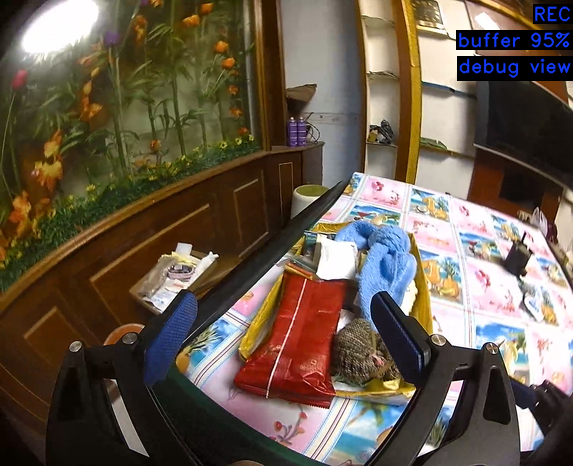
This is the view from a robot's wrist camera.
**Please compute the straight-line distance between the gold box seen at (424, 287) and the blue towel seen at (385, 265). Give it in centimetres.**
6.7cm

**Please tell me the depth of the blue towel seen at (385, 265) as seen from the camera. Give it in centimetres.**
22.9cm

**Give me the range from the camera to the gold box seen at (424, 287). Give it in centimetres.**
22.7cm

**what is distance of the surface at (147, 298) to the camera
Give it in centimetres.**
58.5cm

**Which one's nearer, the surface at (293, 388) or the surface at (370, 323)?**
the surface at (293, 388)

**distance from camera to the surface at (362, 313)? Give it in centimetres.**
19.9cm

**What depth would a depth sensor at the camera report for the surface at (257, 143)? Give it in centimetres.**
129.9cm

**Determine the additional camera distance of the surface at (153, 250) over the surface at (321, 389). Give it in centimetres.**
65.5cm

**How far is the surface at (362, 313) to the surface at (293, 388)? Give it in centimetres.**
10.0cm

